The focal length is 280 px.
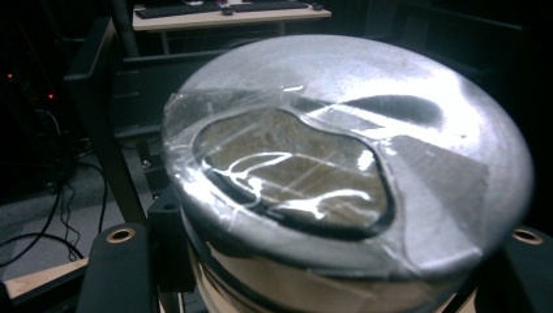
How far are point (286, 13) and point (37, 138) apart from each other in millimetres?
1420

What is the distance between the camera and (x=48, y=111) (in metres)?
1.663

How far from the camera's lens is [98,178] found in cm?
164.3

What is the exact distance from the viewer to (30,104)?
60.66 inches

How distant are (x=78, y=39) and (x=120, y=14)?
0.562 meters

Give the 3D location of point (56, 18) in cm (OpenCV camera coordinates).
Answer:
(-94.2, -59.1, 120.3)

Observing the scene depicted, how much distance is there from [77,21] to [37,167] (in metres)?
0.914

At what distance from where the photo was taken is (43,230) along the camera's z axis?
131.5 centimetres

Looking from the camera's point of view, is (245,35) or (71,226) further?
(245,35)

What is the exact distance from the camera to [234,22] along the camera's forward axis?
4.973 ft

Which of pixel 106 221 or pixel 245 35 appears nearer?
pixel 106 221

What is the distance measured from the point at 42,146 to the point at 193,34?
106.7cm

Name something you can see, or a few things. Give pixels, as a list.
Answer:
- white-lidded jar [346,170]

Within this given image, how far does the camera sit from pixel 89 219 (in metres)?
1.422

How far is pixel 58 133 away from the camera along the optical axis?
5.451ft

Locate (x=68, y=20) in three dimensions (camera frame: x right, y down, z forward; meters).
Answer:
(-1.222, -0.802, 1.648)

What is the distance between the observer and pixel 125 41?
1827mm
